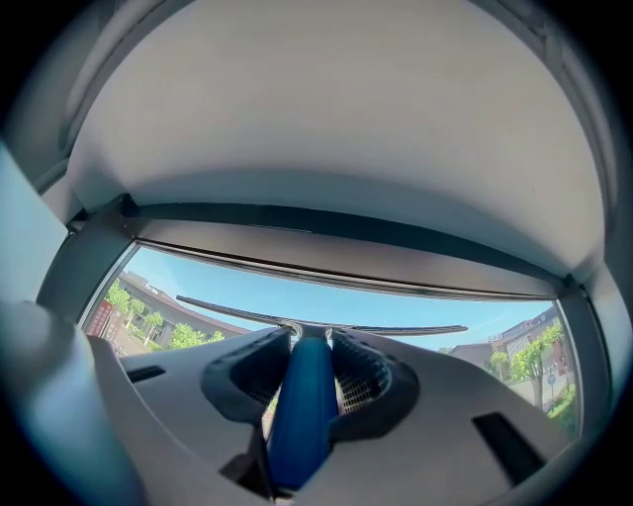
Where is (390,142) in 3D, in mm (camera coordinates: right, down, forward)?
(81, -123, 128)

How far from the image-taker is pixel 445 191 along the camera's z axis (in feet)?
0.493

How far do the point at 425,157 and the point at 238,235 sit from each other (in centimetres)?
25.9

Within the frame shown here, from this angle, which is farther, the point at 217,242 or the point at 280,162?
the point at 217,242

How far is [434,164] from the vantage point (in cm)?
13.1

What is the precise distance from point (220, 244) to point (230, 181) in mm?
100

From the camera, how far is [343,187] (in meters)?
0.177

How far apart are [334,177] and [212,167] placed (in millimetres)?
176

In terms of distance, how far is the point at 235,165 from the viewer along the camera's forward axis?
0.169 metres

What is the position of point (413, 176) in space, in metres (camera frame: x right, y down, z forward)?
(0.120, -0.097, 0.149)

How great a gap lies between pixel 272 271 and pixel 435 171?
266 mm

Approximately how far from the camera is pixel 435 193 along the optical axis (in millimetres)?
156

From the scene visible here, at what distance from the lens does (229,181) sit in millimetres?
186

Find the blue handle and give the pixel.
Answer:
[303,416]

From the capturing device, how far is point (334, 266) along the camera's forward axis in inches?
8.36

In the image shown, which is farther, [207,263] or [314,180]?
[207,263]

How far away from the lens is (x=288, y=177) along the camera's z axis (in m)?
0.177
